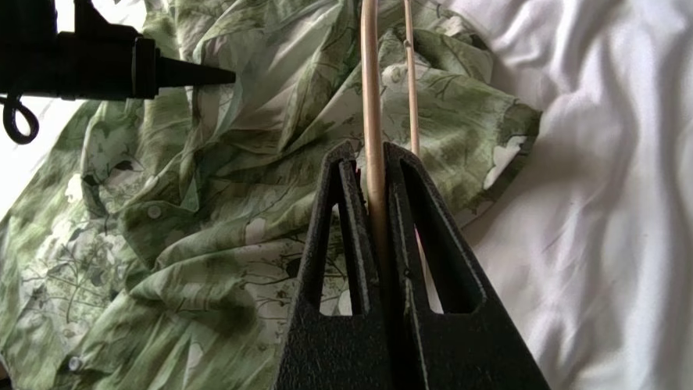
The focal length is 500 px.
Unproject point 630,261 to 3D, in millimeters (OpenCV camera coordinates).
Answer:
(174, 41, 314)

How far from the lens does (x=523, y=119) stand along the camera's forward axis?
352 millimetres

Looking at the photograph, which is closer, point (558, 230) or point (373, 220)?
point (373, 220)

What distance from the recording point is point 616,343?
30.3cm

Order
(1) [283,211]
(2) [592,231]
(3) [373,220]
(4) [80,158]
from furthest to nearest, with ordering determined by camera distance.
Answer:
1. (4) [80,158]
2. (1) [283,211]
3. (2) [592,231]
4. (3) [373,220]

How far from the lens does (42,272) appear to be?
0.548 m

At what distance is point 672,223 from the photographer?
1.019ft

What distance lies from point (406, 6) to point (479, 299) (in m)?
0.408

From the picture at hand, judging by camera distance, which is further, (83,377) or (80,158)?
(80,158)

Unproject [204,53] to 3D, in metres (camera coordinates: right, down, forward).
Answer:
(-0.132, -0.131, 0.457)

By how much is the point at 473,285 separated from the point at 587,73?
331 mm

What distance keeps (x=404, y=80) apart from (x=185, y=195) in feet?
0.752

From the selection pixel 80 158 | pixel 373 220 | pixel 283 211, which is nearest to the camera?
pixel 373 220

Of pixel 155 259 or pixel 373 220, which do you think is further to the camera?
pixel 155 259

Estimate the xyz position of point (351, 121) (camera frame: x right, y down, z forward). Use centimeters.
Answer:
(0.4, -6.5, 44.2)

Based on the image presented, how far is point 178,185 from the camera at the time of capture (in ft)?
1.540

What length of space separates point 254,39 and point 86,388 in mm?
362

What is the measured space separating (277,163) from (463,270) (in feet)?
1.247

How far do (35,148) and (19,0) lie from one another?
13.63 inches

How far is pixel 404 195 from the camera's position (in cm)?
10.4

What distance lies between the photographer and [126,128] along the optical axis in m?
0.561

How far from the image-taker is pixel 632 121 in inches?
13.35

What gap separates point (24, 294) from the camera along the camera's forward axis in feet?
1.798
